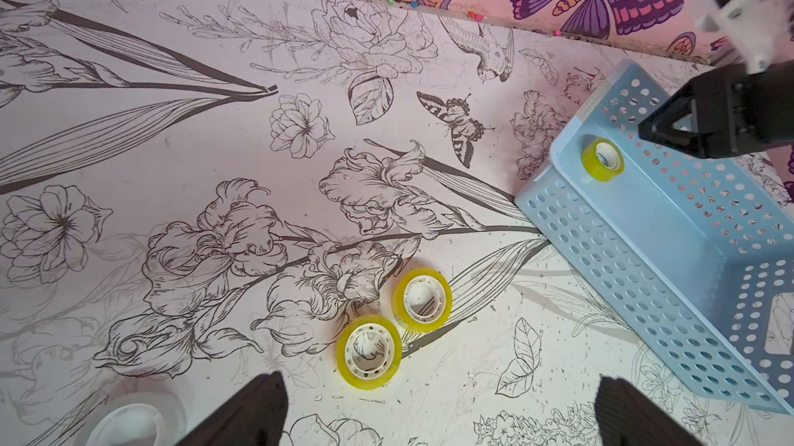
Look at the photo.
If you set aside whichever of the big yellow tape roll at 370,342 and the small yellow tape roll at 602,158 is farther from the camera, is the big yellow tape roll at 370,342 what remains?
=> Yes.
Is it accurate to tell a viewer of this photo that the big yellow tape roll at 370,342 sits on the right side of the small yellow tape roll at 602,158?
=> No.
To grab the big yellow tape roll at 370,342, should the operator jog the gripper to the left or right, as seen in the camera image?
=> Left.
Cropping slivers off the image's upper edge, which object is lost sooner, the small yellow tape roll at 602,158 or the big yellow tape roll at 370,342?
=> The small yellow tape roll.
